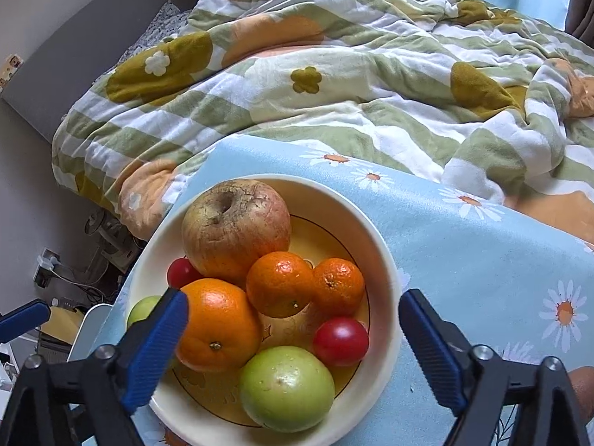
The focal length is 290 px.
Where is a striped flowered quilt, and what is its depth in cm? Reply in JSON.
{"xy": [407, 73], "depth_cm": 48.2}
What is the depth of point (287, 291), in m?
0.142
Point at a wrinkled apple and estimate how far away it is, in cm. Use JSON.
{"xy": [237, 222], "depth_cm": 15.8}
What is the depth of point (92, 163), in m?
0.662
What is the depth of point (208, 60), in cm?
64.3
